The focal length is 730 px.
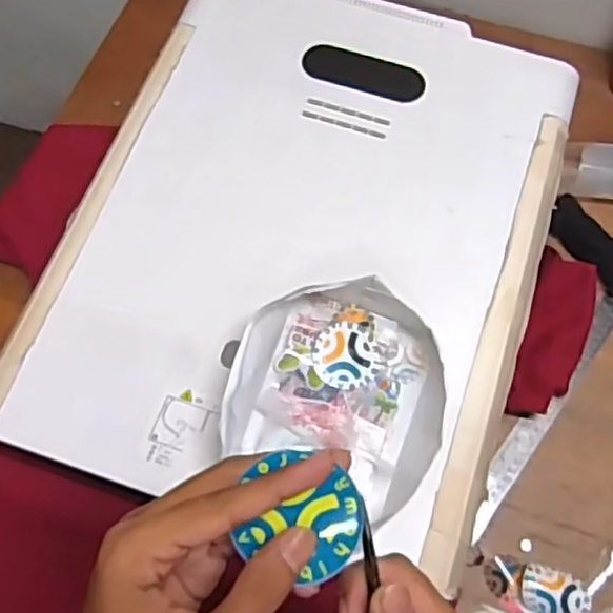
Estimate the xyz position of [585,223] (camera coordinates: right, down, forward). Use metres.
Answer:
(0.314, -0.094, 0.804)

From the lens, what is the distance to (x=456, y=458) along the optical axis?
1.891 ft

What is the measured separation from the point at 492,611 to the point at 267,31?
1.948 ft

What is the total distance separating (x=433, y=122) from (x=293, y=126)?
0.13 metres

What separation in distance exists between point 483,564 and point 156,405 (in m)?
0.35

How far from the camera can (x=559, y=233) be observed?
31.80 inches

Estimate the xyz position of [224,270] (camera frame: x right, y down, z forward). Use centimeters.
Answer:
(-7.1, -3.2, 64.1)

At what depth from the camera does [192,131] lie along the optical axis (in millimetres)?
677

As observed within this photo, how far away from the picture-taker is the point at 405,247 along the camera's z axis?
0.64 m

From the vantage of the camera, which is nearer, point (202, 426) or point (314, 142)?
point (202, 426)

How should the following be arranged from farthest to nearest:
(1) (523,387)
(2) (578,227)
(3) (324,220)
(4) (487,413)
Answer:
1. (2) (578,227)
2. (1) (523,387)
3. (3) (324,220)
4. (4) (487,413)

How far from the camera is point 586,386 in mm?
757

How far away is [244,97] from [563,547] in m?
0.53

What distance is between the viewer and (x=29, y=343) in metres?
0.62

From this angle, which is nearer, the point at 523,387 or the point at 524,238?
the point at 524,238

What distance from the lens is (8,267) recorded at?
2.645 ft

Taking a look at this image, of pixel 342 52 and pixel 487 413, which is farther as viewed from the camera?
pixel 342 52

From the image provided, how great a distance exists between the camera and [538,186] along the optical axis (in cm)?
65.4

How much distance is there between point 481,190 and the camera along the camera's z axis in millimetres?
650

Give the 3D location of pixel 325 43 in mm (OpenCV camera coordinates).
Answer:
(19, -263, 707)

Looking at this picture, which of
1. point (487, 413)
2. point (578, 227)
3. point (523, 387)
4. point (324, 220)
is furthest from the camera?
point (578, 227)

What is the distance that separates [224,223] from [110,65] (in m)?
0.42

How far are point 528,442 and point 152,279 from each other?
0.41m
